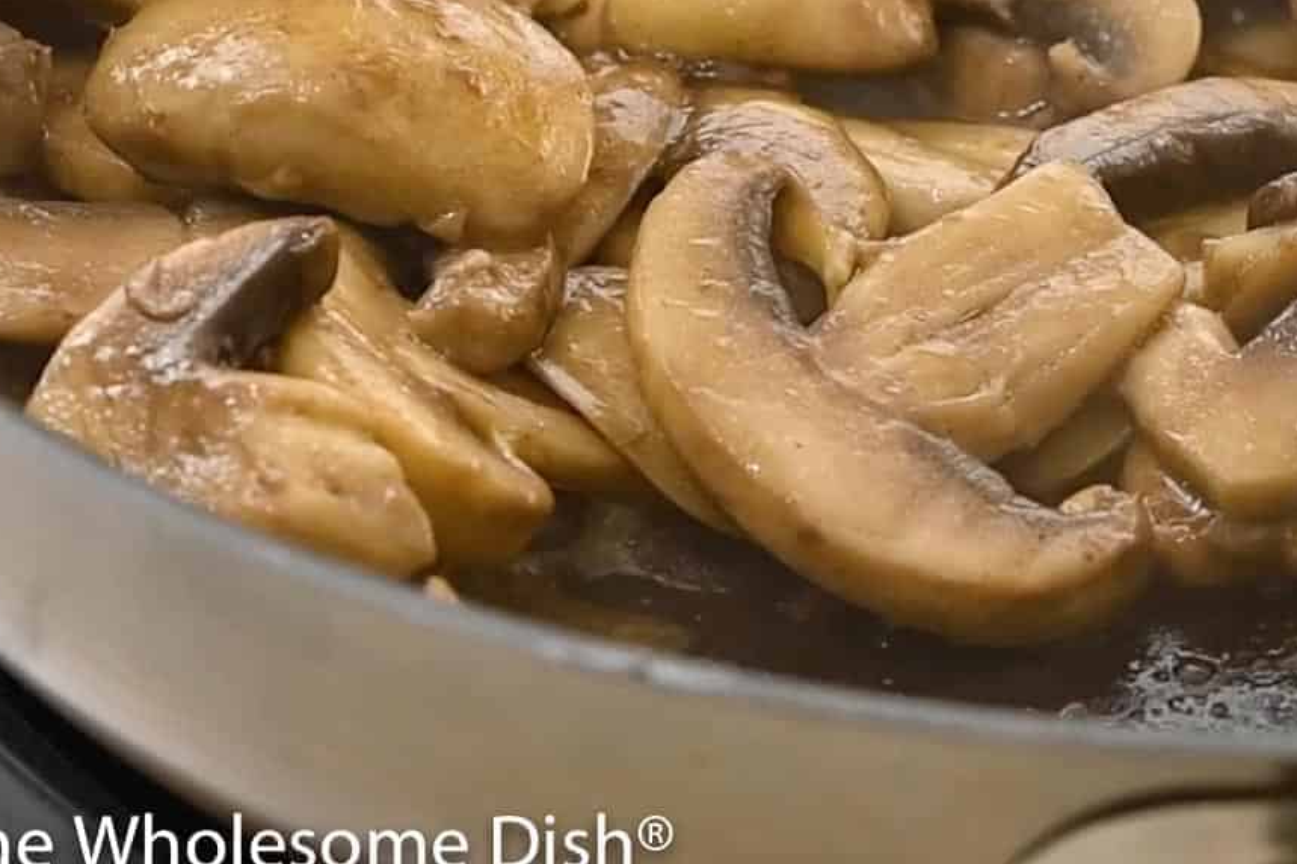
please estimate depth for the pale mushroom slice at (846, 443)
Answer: 263 millimetres
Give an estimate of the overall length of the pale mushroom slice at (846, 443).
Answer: 39 millimetres
